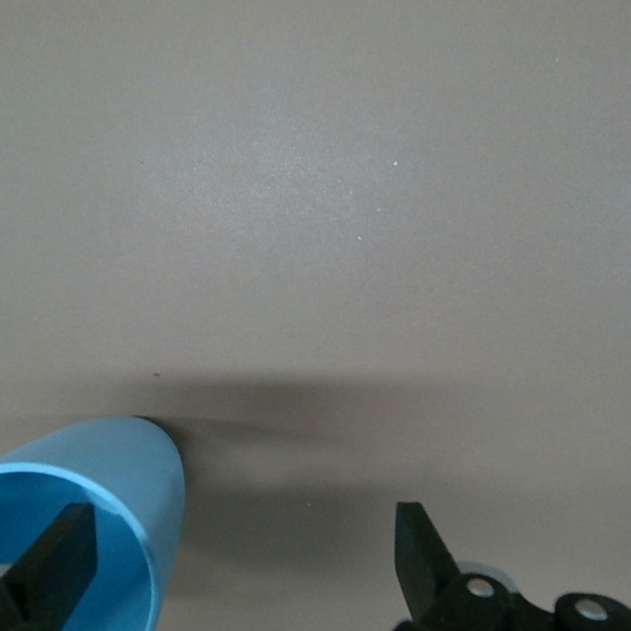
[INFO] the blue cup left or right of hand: left
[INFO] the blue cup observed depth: 17.5cm
